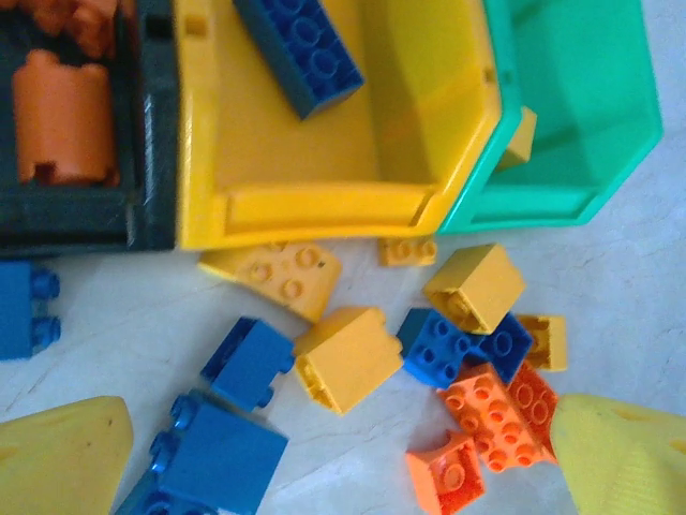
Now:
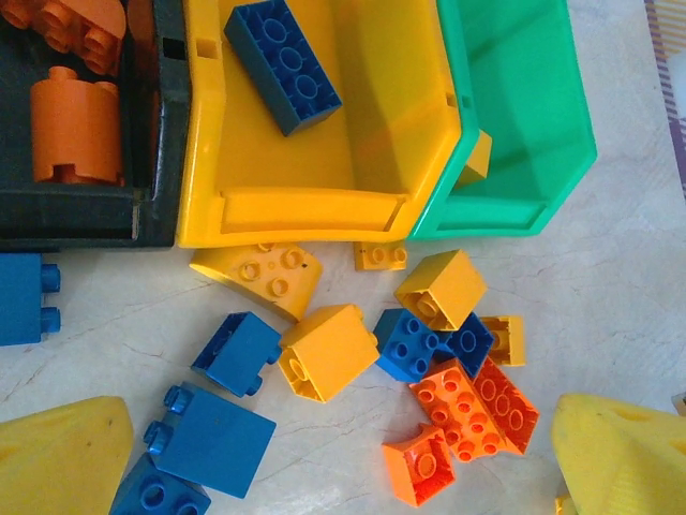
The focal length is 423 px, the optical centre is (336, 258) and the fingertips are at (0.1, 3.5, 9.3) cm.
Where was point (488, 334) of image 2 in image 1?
[525, 335]
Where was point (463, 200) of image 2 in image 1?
[501, 188]
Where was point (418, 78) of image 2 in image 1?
[452, 50]
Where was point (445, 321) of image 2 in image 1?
[477, 323]
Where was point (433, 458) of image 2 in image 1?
[461, 469]
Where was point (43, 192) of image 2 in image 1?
[23, 196]
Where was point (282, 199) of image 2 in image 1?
[293, 195]
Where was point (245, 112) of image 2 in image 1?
[257, 95]
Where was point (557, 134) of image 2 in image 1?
[615, 110]
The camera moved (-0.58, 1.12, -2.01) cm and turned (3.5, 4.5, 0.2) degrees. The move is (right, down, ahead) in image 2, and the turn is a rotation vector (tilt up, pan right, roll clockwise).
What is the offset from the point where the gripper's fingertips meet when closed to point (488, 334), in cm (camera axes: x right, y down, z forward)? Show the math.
Match in image 1: (525, 335)
Lens distortion: small
Corrected for the turn = (525, 335) rotated by (-3.5, -4.5, -0.2) degrees = (489, 359)
Shift in y = 359 - 334 = 25 px
Pixels from centre = 359 - 258 = 101 px
Depth = (focal length × move down - pixels from centre × move ahead) / shift = (423 × 1.12 - 101 × (-2.01)) / 25 = (473.76 - (-203.01)) / 25 = 676.77 / 25 = 27.1 cm
Right of the camera = (x - centre x) × depth / focal length = (488 - 336) × 27.1 / 423 = 9.7 cm
Down from the camera = (y - centre y) × depth / focal length = (334 - 258) × 27.1 / 423 = 4.9 cm
From the fingertips = (right, down, depth) - fingertips = (9.7, 4.9, 27.1) - (0.1, 3.5, 9.3) = (9.6, 1.4, 17.8) cm
Between the fingers? no
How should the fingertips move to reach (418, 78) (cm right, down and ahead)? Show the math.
Match in image 1: (452, 50)
Lens distortion: small
Corrected for the turn = (452, 50) rotated by (-3.5, -4.5, -0.2) degrees = (414, 84)
Shift in y = 84 - 78 = 6 px, too small to triangulate
Depth ≈ 20.3 cm
Right of the camera = (x - centre x) × depth / focal length = (418 - 336) × 20.3 / 423 = 3.9 cm
Down from the camera = (y - centre y) × depth / focal length = (78 - 258) × 20.3 / 423 = -8.6 cm
From the fingertips = (right, down, depth) - fingertips = (3.9, -8.6, 20.3) - (0.1, 3.5, 9.3) = (3.8, -12.1, 11.0) cm
Between the fingers? no
